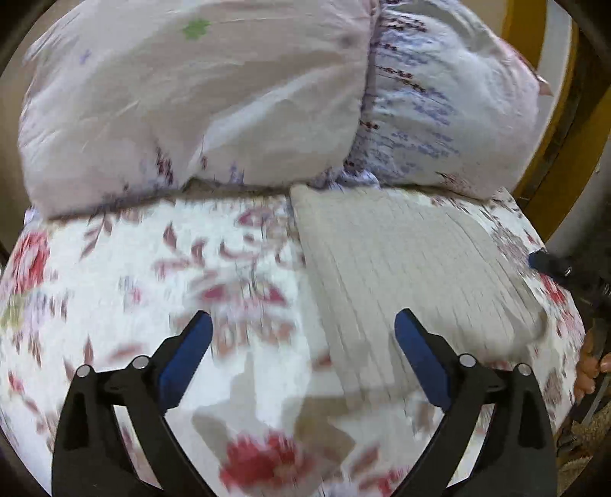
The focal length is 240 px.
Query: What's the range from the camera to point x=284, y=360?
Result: Roughly 5.9 in from the viewpoint.
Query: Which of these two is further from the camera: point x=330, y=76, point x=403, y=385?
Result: Point x=330, y=76, I'd say.
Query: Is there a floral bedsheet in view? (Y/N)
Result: Y
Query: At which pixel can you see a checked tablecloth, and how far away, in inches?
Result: I don't see the checked tablecloth anywhere in the frame.
